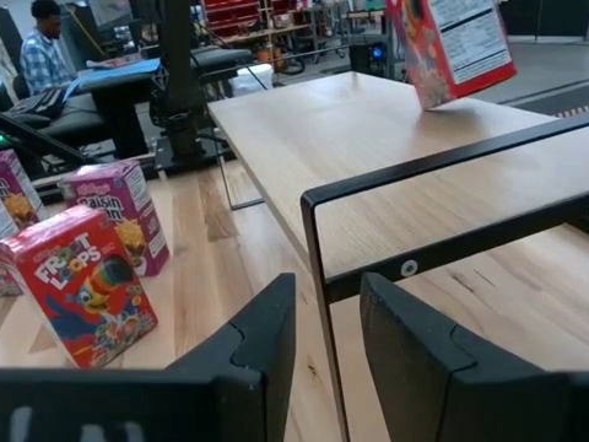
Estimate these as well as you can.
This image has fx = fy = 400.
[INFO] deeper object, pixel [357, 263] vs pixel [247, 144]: Pixel [247, 144]
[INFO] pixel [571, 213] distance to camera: 17.1 centimetres
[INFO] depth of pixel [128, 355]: 34.0 centimetres
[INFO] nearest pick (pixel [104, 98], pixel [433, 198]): Pixel [433, 198]
